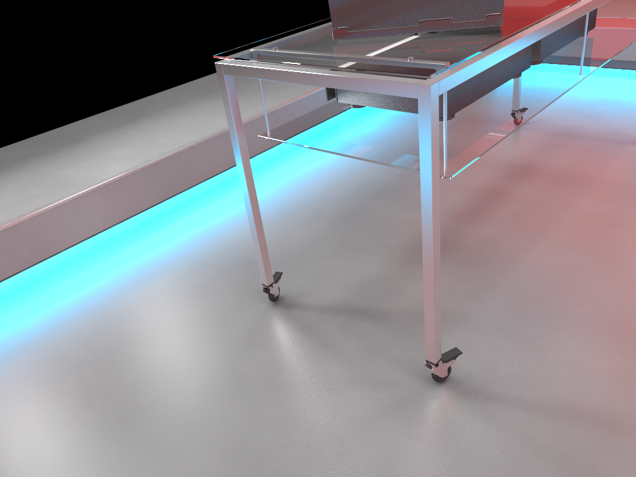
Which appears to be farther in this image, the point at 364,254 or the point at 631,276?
the point at 364,254

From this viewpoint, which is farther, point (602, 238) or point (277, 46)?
point (602, 238)

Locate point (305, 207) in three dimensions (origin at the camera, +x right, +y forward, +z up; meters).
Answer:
(-0.04, 2.04, 0.12)

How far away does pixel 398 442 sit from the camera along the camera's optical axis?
1108mm

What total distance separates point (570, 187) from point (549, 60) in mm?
515

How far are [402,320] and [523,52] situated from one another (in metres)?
0.77

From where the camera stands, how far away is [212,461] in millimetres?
1123

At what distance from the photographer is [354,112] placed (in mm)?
1411

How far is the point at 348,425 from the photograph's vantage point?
3.81ft

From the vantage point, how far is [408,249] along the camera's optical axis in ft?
5.62

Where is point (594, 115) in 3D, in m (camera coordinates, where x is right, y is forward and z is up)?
(1.24, 2.46, 0.55)

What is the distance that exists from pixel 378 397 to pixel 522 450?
307 mm

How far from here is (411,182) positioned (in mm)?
2109

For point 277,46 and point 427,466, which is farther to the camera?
point 277,46

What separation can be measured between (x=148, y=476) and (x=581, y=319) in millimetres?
1054

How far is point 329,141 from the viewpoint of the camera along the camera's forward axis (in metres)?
1.25

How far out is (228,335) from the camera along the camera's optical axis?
4.80 feet

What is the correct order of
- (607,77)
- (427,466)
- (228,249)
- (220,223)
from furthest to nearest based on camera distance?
1. (607,77)
2. (220,223)
3. (228,249)
4. (427,466)

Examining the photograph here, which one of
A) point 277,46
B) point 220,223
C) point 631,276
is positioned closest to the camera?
point 277,46

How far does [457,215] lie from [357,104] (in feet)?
2.09

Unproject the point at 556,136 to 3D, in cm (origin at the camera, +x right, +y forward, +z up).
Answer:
(100, 232, 43)

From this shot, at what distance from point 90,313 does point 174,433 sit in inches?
23.3

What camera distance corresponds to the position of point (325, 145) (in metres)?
1.24
